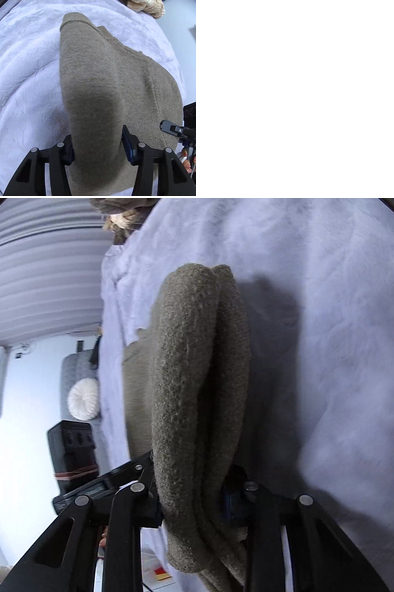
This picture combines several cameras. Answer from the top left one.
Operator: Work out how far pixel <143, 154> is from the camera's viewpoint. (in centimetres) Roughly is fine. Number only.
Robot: 6
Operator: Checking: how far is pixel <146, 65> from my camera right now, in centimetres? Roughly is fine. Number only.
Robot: 16
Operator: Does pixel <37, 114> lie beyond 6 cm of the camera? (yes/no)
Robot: Yes
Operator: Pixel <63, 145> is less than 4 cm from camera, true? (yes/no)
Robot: No
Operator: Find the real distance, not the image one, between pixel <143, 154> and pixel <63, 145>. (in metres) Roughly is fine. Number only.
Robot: 0.07
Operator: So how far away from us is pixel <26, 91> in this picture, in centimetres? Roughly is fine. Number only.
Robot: 10
